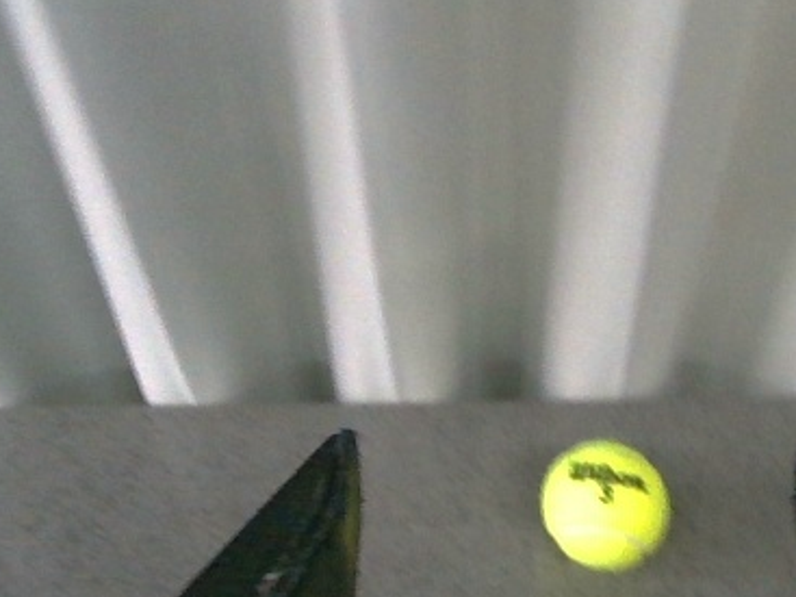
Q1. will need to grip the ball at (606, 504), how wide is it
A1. Approximately 0.072 m.

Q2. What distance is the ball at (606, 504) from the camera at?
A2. That's 0.463 m.

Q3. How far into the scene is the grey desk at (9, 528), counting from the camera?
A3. Estimated at 0.500 m.

